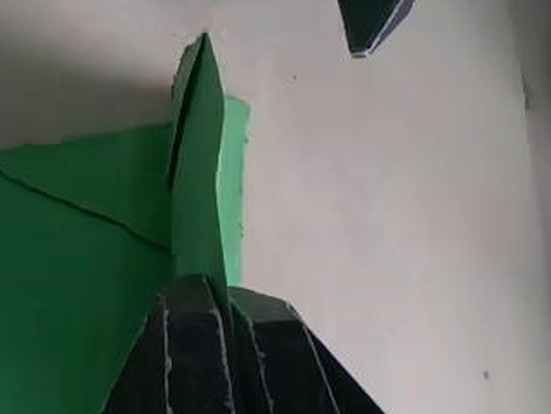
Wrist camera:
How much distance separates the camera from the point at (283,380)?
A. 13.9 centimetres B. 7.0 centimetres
B. 7.0 centimetres
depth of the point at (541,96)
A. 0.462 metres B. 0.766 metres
A. 0.462 metres
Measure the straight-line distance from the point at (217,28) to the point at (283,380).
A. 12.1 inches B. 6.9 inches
B. 6.9 inches
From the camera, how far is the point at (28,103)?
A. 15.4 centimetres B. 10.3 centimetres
A. 15.4 centimetres
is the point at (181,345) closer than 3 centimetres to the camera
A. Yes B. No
B. No
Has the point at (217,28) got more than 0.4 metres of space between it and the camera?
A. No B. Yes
A. No
